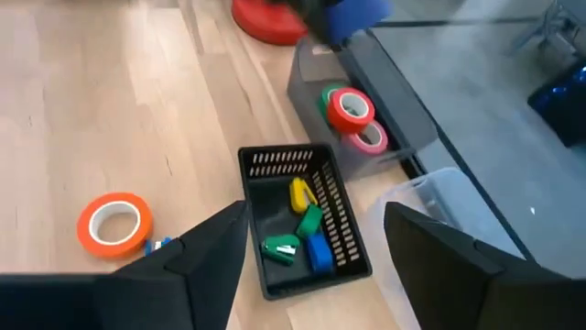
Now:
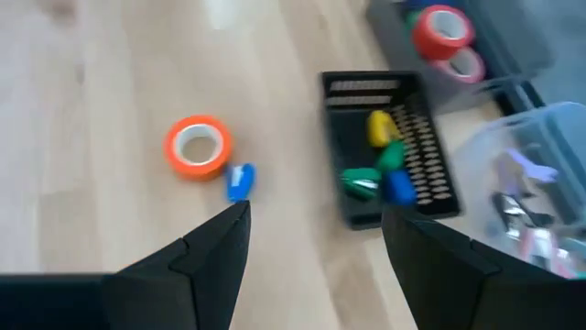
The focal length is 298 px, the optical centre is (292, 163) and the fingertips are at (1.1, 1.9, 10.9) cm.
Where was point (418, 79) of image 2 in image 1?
[329, 150]
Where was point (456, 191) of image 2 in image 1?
[363, 251]
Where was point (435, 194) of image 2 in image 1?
[350, 256]
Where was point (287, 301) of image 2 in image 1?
out of view
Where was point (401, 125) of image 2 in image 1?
[317, 191]
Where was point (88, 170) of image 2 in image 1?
out of view
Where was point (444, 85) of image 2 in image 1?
[355, 154]
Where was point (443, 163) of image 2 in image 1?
[351, 226]
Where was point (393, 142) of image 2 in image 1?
[310, 208]
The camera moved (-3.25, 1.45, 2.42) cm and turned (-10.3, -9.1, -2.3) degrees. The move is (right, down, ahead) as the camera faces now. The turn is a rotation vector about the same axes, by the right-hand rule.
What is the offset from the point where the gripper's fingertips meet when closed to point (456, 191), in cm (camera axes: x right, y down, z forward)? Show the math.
Same point in image 1: (363, 251)
Lens distortion: small
Corrected for the turn = (363, 251) rotated by (10.3, 9.1, 2.3) degrees = (409, 202)
Disparity in x = 409 - 456 = -47 px
Pixels from centre = 409 - 292 = 117 px
Depth = (focal length · move right - pixels from centre · move ahead) / disparity = (298 · (-3.25) - 117 · 2.42) / (-47) = (-968.5 - 283.14) / (-47) = -1251.64 / (-47) = 26.6 cm
Right of the camera ≈ 14.8 cm
Down from the camera ≈ 2.4 cm
Offset = (right, down, depth) - fingertips = (14.8, 2.4, 26.6) - (1.1, 1.9, 10.9) = (13.7, 0.5, 15.7) cm
Between the fingers? no
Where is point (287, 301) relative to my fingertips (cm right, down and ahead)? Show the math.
Same point in image 1: out of view, so can't triangulate
Estimated depth ≈ 26.8 cm
Right of the camera = (x - centre x) · depth / focal length = (287 - 292) · 26.8 / 298 = -0.4 cm
Down from the camera = (y - centre y) · depth / focal length = (301 - 163) · 26.8 / 298 = 12.4 cm
Offset = (right, down, depth) - fingertips = (-0.4, 12.4, 26.8) - (1.1, 1.9, 10.9) = (-1.5, 10.5, 15.9) cm
Between the fingers? no
